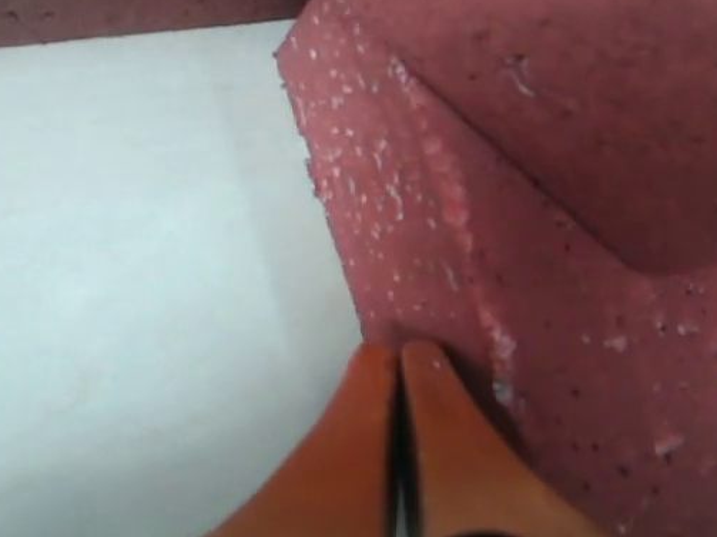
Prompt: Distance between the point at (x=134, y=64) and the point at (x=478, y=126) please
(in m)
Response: 0.072 m

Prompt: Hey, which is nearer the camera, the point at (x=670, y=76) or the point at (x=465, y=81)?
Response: the point at (x=670, y=76)

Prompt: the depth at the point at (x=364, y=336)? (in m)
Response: 0.146 m

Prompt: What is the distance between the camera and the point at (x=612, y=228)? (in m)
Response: 0.110 m

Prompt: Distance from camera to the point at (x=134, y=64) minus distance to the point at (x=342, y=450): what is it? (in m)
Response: 0.054 m

